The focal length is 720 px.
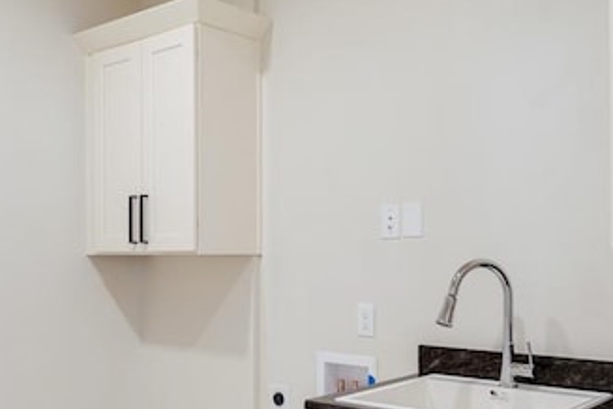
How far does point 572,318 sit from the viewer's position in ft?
6.78

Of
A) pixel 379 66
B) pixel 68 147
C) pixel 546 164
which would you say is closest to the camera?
pixel 546 164

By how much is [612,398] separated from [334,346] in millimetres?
1021

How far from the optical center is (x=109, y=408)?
125 inches

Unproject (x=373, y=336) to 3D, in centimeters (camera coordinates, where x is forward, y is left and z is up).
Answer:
(252, -24, -47)

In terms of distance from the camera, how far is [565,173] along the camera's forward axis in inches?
83.1

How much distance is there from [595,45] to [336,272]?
114 centimetres

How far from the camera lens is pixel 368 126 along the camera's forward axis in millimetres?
2580

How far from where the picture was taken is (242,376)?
2875 mm

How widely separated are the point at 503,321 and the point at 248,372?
3.71ft

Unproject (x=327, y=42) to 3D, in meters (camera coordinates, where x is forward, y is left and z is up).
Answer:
(2.73, -0.08, 0.60)

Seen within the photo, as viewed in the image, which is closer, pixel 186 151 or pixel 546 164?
pixel 546 164

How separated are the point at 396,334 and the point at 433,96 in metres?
0.81

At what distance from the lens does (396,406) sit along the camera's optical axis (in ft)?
6.62

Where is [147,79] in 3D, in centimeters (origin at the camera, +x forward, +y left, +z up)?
(288, 63, 48)

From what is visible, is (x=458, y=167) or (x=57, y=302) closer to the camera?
(x=458, y=167)

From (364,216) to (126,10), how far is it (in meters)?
1.61

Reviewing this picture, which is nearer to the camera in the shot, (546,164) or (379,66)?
(546,164)

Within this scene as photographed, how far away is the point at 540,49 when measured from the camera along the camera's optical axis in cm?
219

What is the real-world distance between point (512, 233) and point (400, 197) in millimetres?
428

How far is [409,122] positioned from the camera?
2469 mm

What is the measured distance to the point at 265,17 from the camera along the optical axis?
2.91 m

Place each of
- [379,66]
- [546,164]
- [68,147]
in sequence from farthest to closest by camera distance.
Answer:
[68,147] → [379,66] → [546,164]
